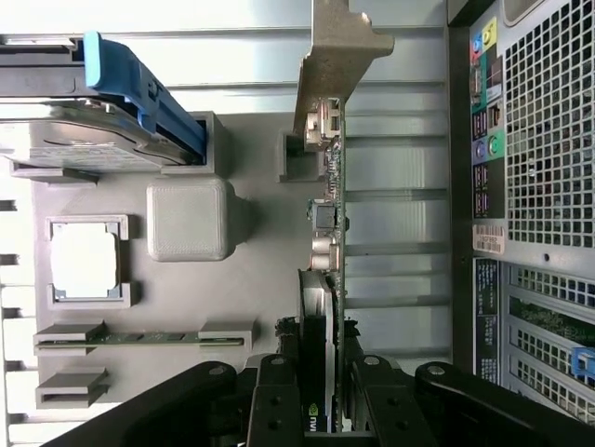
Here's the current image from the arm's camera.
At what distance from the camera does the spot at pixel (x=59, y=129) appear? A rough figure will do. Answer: That's 0.13 meters.
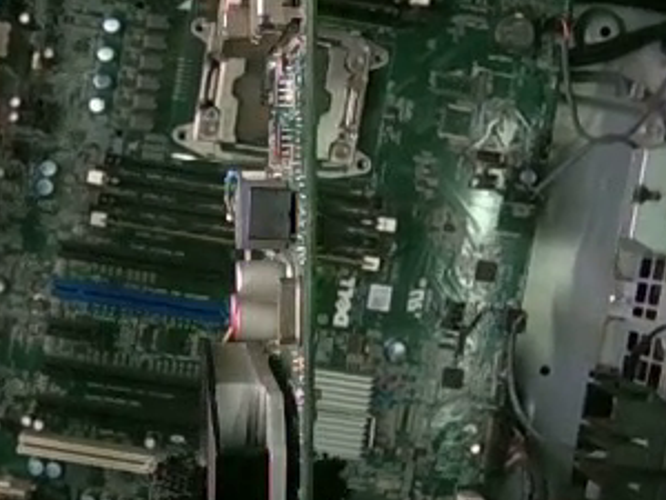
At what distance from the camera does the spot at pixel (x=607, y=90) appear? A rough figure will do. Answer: That's 0.49 meters.
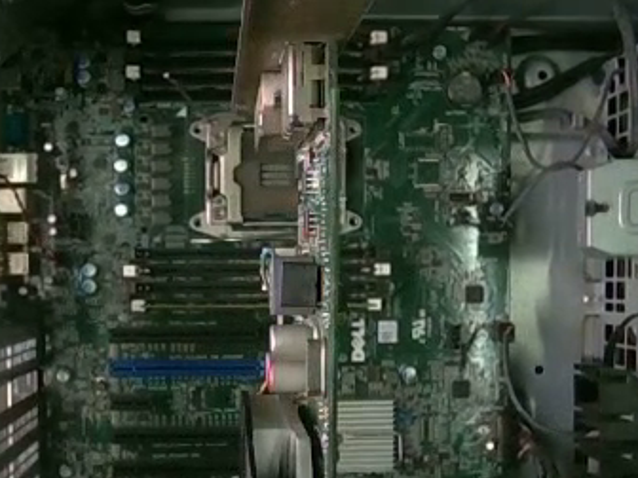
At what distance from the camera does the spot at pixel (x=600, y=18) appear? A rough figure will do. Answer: That's 0.47 meters.
